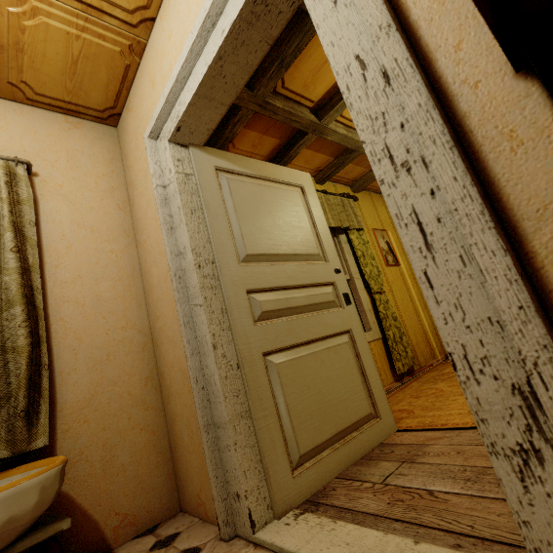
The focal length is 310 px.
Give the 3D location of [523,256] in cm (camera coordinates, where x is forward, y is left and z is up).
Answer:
(63, -50, 4)

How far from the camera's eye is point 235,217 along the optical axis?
77.3 inches

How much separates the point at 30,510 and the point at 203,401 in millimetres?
721

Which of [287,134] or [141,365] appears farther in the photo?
[287,134]

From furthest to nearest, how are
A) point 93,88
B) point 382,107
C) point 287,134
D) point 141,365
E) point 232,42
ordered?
point 287,134 > point 93,88 > point 141,365 > point 232,42 > point 382,107

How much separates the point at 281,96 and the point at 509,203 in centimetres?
267

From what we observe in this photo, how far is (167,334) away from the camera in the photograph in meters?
2.03

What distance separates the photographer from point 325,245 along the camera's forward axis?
244 cm

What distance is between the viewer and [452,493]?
1.31m

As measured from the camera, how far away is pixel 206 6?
139 centimetres

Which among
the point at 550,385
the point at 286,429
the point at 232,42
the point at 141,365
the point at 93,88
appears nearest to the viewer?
the point at 550,385

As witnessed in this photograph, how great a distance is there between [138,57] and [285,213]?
1.48 meters

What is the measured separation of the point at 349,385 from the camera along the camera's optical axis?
6.70ft

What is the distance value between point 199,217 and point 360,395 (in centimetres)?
154

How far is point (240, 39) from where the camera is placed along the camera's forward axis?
141 cm

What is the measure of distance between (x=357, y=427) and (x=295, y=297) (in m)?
0.90

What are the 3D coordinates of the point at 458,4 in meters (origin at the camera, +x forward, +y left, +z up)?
(0.69, -0.41, 0.62)

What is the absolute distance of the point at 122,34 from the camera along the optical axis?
78.5 inches

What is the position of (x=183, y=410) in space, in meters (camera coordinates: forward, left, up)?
(1.89, 0.55, -0.80)

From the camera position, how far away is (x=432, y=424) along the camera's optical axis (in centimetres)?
212

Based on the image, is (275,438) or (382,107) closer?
(382,107)

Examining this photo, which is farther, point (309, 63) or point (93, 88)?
point (309, 63)

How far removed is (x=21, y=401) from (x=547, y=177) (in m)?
2.26
